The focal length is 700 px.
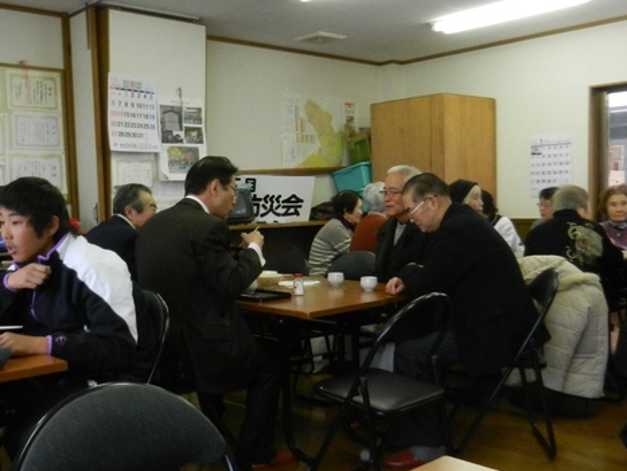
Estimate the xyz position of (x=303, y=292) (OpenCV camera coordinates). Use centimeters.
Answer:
(-4, 26, 317)

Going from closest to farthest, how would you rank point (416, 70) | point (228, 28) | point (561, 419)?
point (561, 419) → point (228, 28) → point (416, 70)

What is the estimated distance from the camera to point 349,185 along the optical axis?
6.75 metres

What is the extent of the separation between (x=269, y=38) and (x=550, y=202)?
280 cm

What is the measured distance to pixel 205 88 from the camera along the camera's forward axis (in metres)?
5.61

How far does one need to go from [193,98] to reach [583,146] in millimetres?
3209

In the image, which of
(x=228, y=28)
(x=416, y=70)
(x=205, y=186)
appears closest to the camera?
(x=205, y=186)

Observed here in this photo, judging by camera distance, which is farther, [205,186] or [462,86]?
[462,86]

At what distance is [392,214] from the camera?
3.95 metres

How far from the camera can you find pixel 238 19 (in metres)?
5.39

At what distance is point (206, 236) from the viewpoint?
9.06 feet

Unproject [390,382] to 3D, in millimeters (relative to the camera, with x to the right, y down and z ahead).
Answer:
(294, 557, 2655)

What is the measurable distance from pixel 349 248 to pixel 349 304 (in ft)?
5.40

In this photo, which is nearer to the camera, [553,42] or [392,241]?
[392,241]

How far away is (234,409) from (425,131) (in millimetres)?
3302

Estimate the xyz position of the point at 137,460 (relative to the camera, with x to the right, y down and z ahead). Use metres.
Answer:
(-0.32, 0.41, 1.28)

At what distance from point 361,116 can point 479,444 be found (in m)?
4.41

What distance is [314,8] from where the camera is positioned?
5.09 metres

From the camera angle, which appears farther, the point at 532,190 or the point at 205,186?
the point at 532,190

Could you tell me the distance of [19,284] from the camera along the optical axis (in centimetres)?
206

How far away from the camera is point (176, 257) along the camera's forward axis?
277 centimetres

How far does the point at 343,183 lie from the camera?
22.3 feet

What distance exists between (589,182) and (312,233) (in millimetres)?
2532
